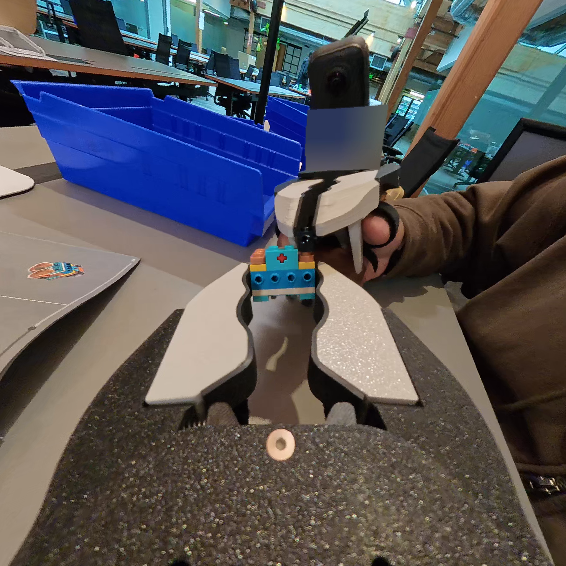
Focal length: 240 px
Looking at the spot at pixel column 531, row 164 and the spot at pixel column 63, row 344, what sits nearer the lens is the spot at pixel column 63, row 344.
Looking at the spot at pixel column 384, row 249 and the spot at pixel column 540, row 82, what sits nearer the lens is the spot at pixel column 384, row 249.
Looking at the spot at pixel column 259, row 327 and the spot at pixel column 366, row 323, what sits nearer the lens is the spot at pixel column 366, row 323.
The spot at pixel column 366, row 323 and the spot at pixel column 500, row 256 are 344mm apart.
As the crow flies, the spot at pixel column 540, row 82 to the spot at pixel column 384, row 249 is 5449mm.
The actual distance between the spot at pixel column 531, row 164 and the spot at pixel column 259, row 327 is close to 898mm.
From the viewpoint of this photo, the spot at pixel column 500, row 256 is 312mm away.
